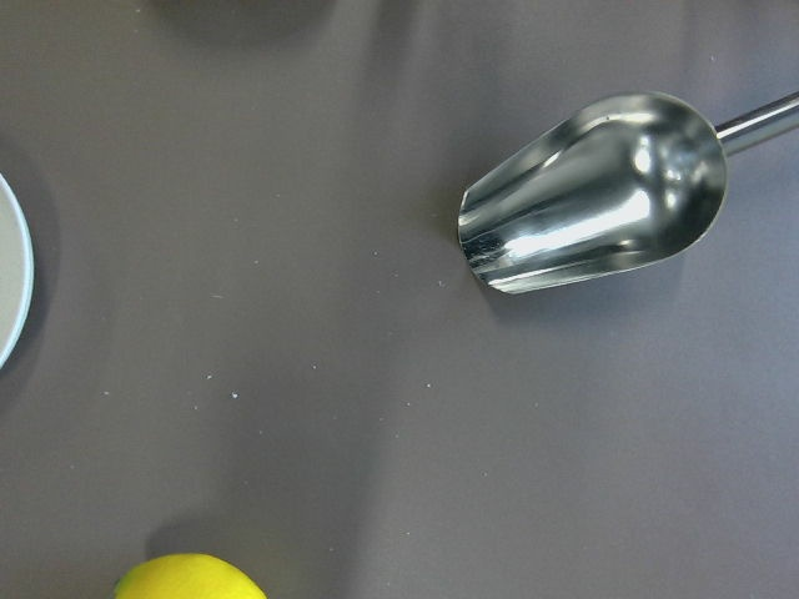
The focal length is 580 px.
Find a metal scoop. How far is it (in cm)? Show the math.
Position in the image: (619, 187)
Endpoints: (611, 97), (652, 262)
Size in pixels = sqrt((652 - 611)^2 + (262 - 97)^2) = 170 px
True size ≈ 9.4 cm
Distance = focal length * true size / size in pixels = 580 * 9.4 / 170 = 32.1 cm
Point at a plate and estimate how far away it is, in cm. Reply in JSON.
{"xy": [15, 237], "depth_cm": 36.1}
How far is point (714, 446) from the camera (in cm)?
33.5
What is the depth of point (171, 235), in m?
0.362
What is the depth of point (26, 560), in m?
0.344
